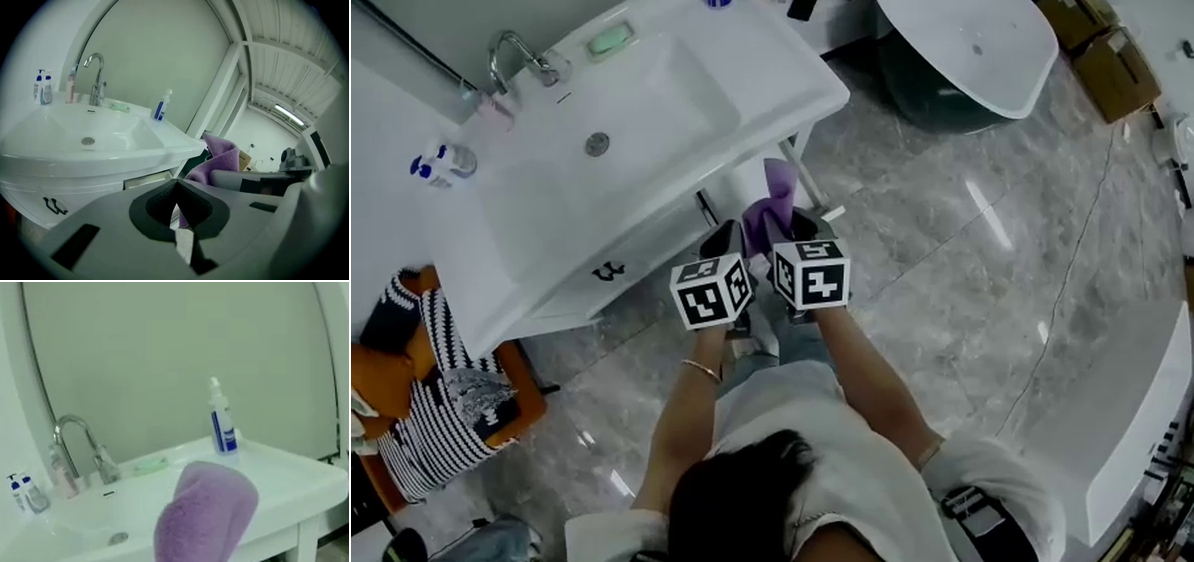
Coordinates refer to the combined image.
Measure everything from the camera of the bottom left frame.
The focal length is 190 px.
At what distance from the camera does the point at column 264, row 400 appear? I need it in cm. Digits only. 94.3
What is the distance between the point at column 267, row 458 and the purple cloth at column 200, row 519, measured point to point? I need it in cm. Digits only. 41.6
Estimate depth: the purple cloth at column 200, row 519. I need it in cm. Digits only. 8.2
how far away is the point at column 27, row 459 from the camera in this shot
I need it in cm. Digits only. 66.4
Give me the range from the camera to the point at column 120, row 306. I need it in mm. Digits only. 857
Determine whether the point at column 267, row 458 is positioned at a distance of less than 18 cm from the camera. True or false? False.
